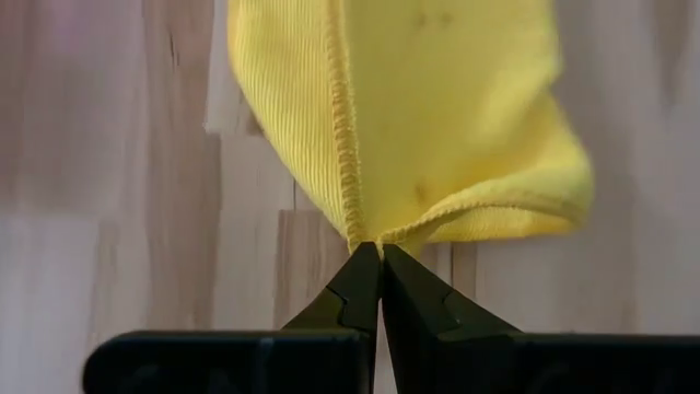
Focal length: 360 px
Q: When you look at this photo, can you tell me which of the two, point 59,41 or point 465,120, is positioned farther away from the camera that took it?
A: Point 59,41
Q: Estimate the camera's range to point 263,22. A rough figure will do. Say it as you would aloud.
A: One hundred seventy-five millimetres
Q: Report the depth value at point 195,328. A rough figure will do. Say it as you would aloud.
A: One hundred eighty-five millimetres
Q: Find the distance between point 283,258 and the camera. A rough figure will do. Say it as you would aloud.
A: One hundred eighty-five millimetres
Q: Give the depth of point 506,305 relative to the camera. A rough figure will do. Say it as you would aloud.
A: One hundred seventy-six millimetres
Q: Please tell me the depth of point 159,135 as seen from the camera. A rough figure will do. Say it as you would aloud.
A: One hundred ninety-four millimetres
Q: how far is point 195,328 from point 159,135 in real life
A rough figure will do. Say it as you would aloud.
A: One hundred seven millimetres
